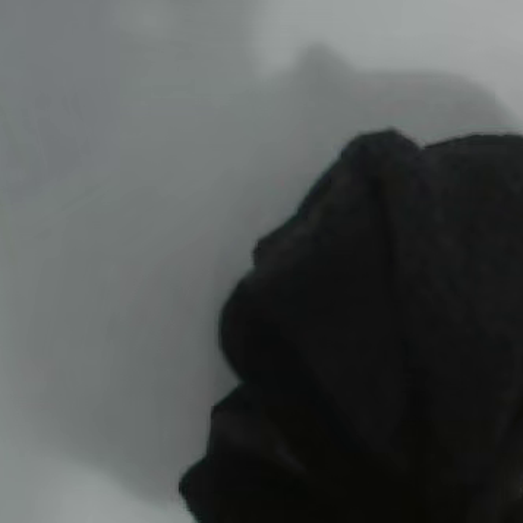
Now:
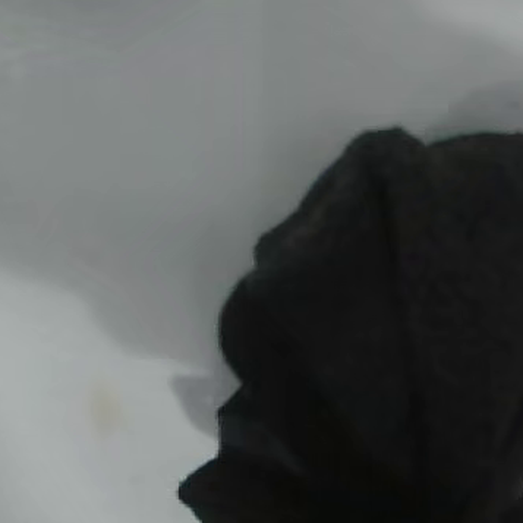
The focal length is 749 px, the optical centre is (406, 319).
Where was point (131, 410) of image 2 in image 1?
out of view
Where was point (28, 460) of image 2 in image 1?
out of view
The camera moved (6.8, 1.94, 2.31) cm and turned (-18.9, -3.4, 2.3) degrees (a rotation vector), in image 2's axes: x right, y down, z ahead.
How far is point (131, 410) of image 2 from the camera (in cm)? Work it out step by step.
In image 1: out of view, so can't triangulate
Depth by eye ≈ 15.0 cm
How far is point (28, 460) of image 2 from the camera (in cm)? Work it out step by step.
In image 1: out of view, so can't triangulate
Depth by eye ≈ 15.9 cm
